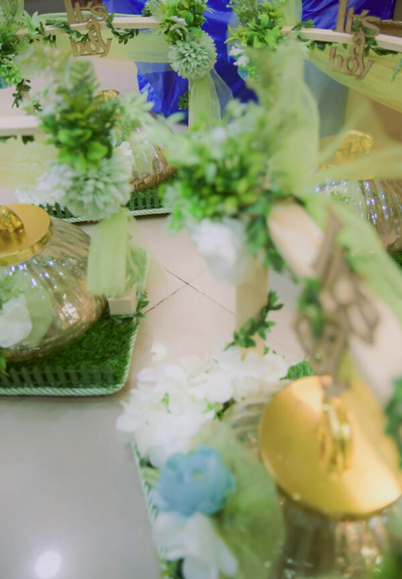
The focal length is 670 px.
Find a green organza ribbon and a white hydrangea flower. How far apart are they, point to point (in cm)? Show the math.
Green organza ribbon: pixel (108, 256), depth ≈ 81.0 cm
White hydrangea flower: pixel (191, 397), depth ≈ 76.7 cm
Difference across the image ≈ 19.2 cm
Depth difference = 81.0 - 76.7 = 4.3 cm
Distance = √(difference across the image² + depth difference²) = √(19.2² + 4.3²) = 19.7 cm
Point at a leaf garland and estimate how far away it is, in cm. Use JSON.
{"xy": [256, 324], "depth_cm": 72.3}
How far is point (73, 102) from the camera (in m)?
0.682
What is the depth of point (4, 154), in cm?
91.8
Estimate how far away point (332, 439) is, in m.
0.619
